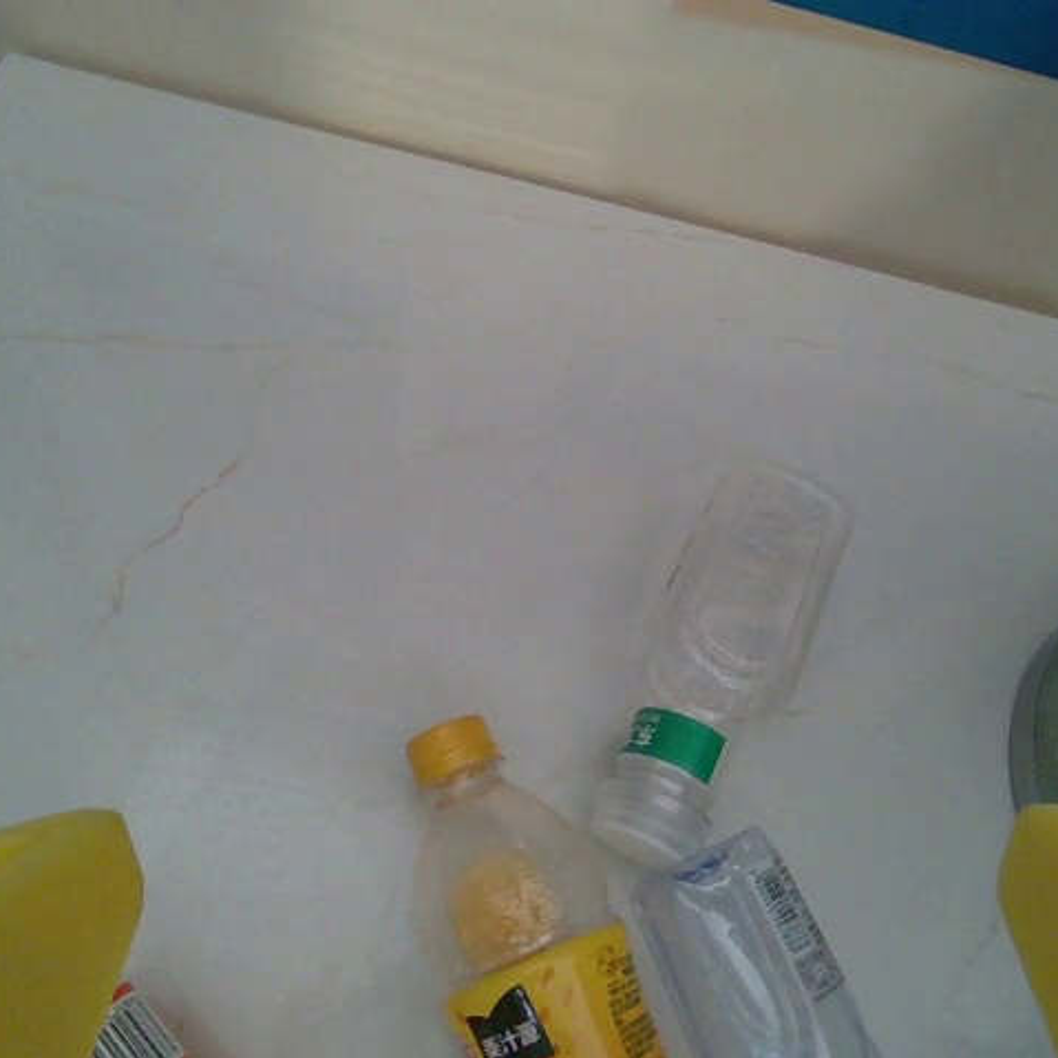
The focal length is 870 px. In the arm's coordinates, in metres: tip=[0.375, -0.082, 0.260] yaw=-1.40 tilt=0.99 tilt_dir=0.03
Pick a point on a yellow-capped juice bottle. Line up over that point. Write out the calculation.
Yellow-capped juice bottle: pixel (511, 895)
Where the gripper would land: (435, 975)
Gap right in the image ≈ 0.021 m
Gap up in the image ≈ 0.021 m
Image right, in the arm's axes = (cos(yaw), sin(yaw)) = (cos(-1.40), sin(-1.40)) = (0.170, -0.985)
Image up, in the arm's axes = (-sin(yaw), cos(yaw)) = (0.985, 0.170)
Move = gap right * image right + gap up * image up = 0.021 * (0.170, -0.985) + 0.021 * (0.985, 0.170) = (0.024, -0.017) m
New position = tip + move = (0.375, -0.082) + (0.024, -0.017) = (0.399, -0.099) m
Length of the move = sqrt(0.024^2 + (-0.017)^2) = 0.029 m
Already lined up (within 0.02 m)? 0.029 >= 0.02, so no
